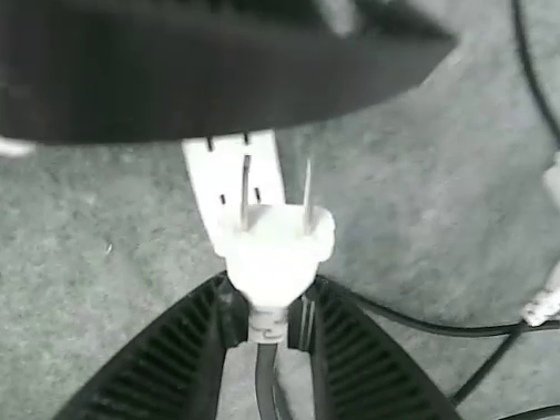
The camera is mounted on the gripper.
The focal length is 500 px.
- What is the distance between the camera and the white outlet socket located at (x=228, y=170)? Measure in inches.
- 6.6 inches
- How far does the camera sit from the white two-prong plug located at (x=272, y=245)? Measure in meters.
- 0.111 meters
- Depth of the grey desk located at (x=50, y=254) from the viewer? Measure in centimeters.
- 19.7 centimeters
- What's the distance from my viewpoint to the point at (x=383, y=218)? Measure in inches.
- 7.9 inches
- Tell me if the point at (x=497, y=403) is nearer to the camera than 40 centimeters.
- Yep
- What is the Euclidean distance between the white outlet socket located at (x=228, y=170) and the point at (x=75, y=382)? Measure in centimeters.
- 12.2 centimeters
